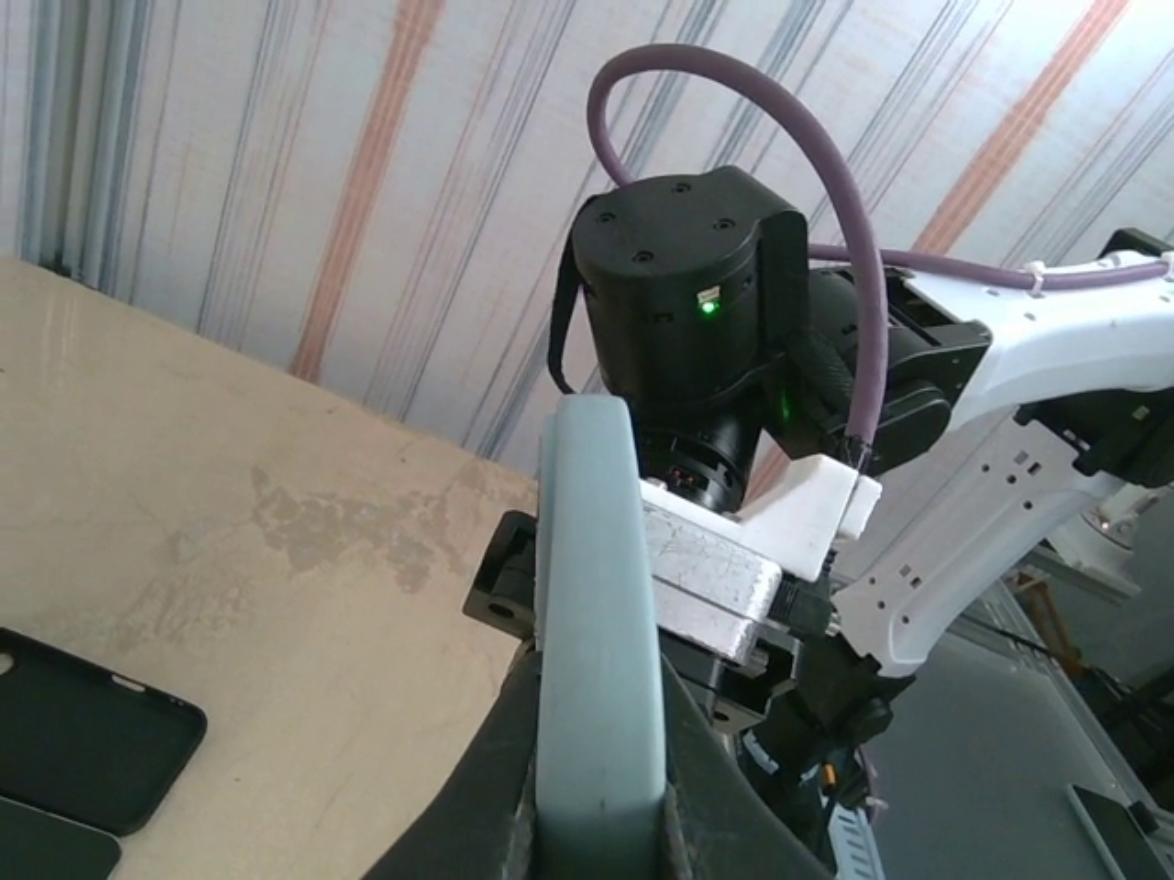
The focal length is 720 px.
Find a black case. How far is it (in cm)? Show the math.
Position in the image: (96, 743)
Edge pixels: (50, 811), (107, 669)
Span in pixels = √((107 - 50)² + (811 - 669)²) = 153 px
Actual span ≈ 7.6 cm
Distance = focal length · actual span / span in pixels = 720 · 7.6 / 153 = 35.8 cm
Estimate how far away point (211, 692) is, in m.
0.43
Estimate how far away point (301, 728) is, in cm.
43.6
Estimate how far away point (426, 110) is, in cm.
65.6
